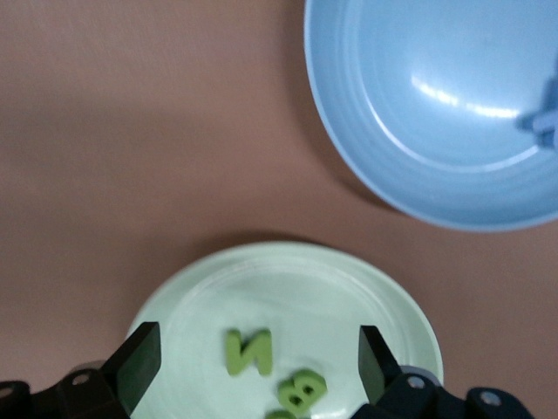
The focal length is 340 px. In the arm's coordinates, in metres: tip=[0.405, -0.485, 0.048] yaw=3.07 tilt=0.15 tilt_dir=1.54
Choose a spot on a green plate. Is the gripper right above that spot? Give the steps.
Green plate: pixel (288, 288)
Going straight down, the gripper lands at: (264, 293)
Gap right in the image: about 0.015 m
Gap up in the image: about 0.003 m
Image right, in the arm's axes = (cos(yaw), sin(yaw)) = (cos(3.07), sin(3.07)) = (-0.997, 0.072)
Image up, in the arm's axes = (-sin(yaw), cos(yaw)) = (-0.072, -0.997)
Move = gap right * image right + gap up * image up = 0.015 * (-0.997, 0.072) + 0.003 * (-0.072, -0.997) = (-0.015, -0.002) m
Goal = tip + move = (0.405, -0.485) + (-0.015, -0.002) = (0.390, -0.487) m
Distance to move = sqrt((-0.015)^2 + (-0.002)^2) = 0.015 m
Lined up (within 0.02 m)? 0.015 < 0.02, so yes
